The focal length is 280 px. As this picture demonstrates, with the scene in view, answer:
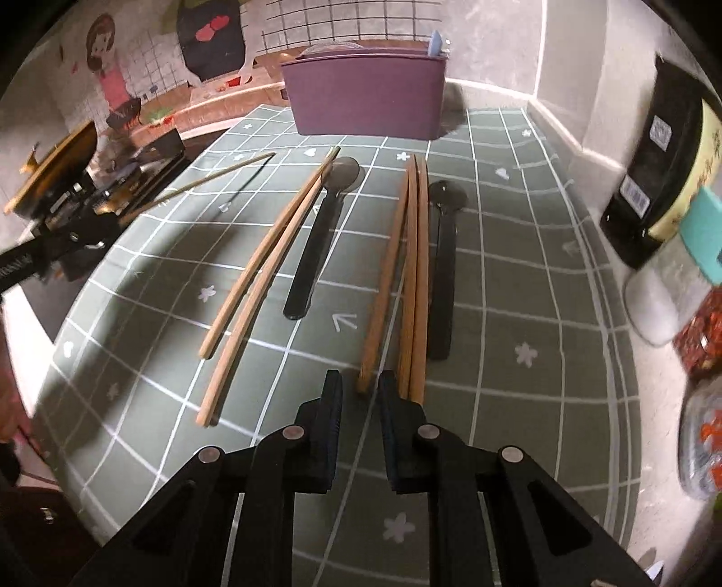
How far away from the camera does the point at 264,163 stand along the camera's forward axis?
267 millimetres

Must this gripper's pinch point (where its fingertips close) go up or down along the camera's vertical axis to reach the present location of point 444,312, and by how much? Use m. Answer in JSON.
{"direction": "up", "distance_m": 0.033}

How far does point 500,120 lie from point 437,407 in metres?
0.373

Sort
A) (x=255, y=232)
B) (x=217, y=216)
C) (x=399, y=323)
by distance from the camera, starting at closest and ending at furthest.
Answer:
1. (x=399, y=323)
2. (x=255, y=232)
3. (x=217, y=216)

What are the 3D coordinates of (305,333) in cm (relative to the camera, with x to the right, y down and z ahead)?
(-3.0, 1.5, 14.7)

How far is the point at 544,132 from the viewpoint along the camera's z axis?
22.9 cm

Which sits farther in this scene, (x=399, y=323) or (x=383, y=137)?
(x=383, y=137)

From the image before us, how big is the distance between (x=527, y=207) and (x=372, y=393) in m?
0.199

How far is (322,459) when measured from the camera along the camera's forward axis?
0.230ft

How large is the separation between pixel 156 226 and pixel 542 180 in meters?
0.390

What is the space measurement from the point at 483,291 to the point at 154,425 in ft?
0.697

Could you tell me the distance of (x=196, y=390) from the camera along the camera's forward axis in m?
0.132

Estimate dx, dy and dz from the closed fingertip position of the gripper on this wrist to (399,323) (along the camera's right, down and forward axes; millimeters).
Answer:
(19, -27, 17)

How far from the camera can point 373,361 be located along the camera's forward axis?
0.134 m

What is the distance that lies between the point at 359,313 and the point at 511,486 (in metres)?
0.116

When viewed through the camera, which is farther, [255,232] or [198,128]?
[198,128]

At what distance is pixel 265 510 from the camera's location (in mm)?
48

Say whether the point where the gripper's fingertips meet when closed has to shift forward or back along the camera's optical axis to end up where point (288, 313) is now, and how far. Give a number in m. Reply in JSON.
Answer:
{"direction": "forward", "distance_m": 0.024}

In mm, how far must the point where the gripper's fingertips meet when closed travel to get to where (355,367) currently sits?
9

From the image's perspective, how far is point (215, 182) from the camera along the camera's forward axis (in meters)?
0.259

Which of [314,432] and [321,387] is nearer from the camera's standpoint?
[314,432]

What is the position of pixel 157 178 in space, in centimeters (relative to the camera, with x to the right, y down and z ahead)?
(-28.6, -18.1, 28.4)

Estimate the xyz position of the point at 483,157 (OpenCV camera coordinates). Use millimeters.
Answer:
(129, -156, 242)

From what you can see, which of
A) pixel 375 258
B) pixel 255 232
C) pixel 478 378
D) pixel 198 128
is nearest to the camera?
pixel 478 378

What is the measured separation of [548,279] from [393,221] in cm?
11.5

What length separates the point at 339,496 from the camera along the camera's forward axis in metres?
0.101

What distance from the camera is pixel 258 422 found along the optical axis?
0.400ft
